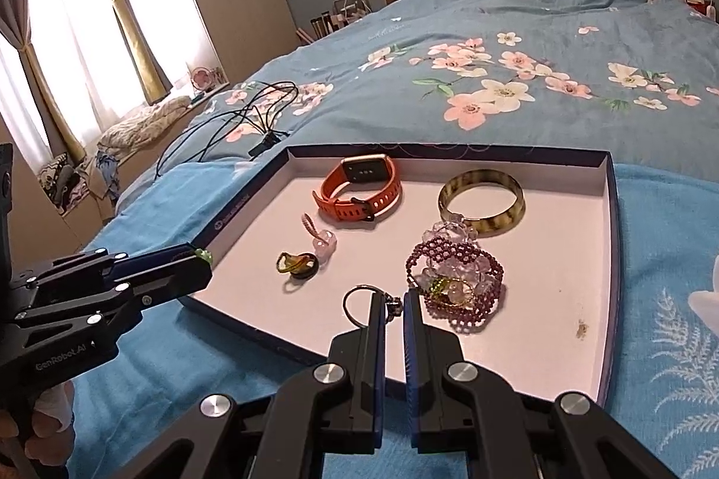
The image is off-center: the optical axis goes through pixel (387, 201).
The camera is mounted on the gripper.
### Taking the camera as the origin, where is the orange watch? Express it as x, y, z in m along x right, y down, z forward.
(-0.017, -0.038, 0.309)

